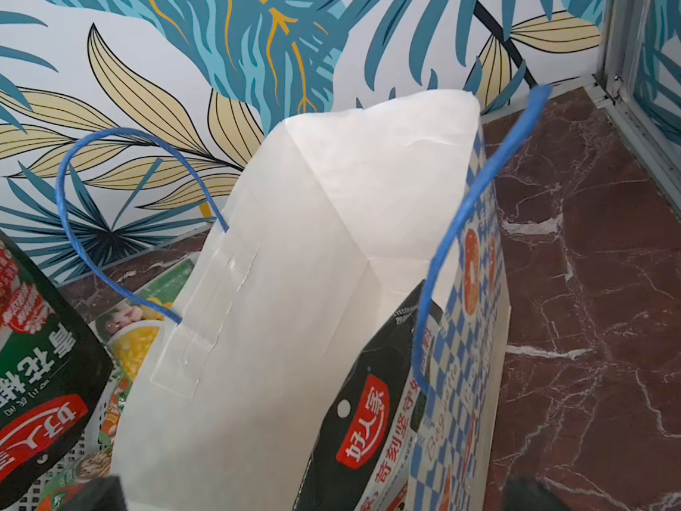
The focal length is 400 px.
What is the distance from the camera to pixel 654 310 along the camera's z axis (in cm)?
42.0

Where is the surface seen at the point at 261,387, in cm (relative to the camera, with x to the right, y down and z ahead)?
(-7.2, 11.1, 35.5)

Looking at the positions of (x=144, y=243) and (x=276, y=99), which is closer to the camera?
(x=276, y=99)

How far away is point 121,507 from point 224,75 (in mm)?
579

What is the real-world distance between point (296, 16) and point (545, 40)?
1.130 ft

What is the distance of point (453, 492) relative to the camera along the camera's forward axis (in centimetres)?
23.3

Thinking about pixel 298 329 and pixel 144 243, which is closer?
pixel 298 329

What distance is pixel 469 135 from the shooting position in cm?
28.0

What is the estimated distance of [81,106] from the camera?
582mm

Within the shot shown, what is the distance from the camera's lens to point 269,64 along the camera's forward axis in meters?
0.572

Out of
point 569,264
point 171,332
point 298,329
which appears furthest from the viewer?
point 569,264

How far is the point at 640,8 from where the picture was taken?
1.750 ft

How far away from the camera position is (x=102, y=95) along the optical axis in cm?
57.4

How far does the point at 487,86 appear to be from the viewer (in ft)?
2.070

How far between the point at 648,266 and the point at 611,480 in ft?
0.681

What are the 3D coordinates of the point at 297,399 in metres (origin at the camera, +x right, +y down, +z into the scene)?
(-0.045, 0.137, 0.402)

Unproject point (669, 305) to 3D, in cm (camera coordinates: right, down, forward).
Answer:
(31.9, 4.6, 41.8)

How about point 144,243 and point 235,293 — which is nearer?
point 235,293

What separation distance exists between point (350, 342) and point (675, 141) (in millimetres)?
482

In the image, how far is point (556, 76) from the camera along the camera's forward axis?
24.75 inches

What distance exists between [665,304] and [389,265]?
10.66 inches

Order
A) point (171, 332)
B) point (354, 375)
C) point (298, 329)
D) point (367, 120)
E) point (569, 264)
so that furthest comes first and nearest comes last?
point (569, 264), point (298, 329), point (367, 120), point (171, 332), point (354, 375)

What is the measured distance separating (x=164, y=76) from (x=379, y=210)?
39.2 centimetres
